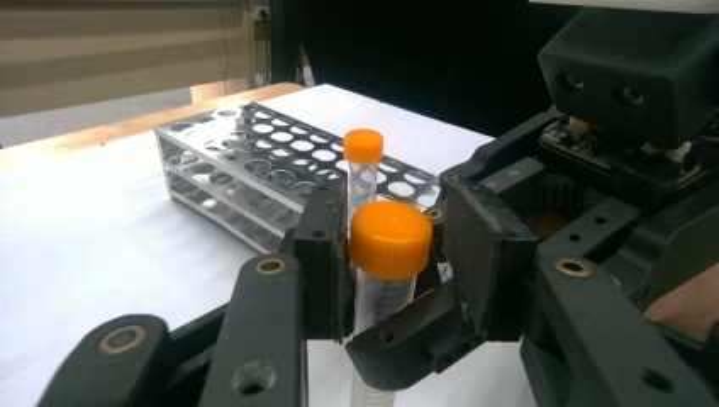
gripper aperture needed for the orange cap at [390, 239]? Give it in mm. 20
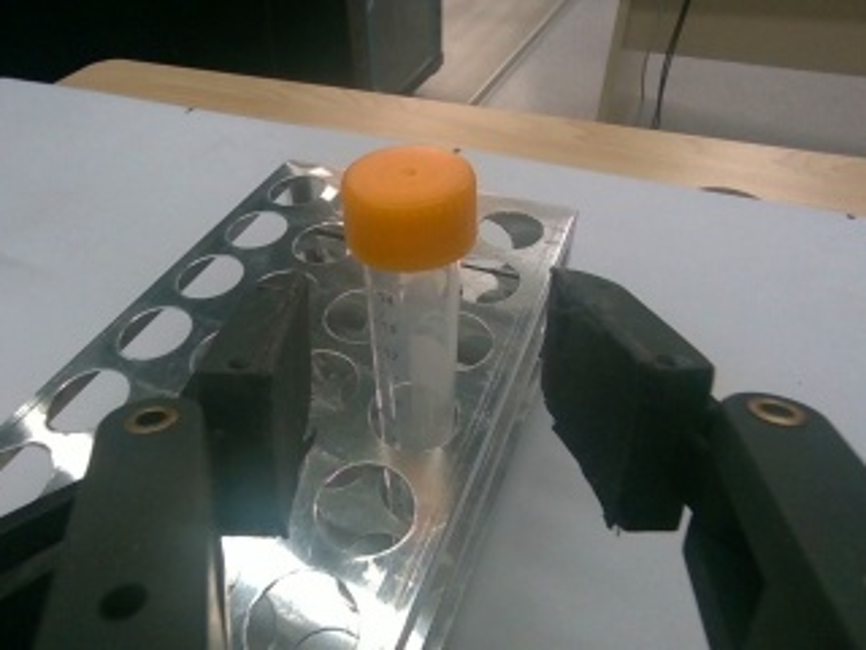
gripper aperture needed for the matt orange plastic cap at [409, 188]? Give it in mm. 20
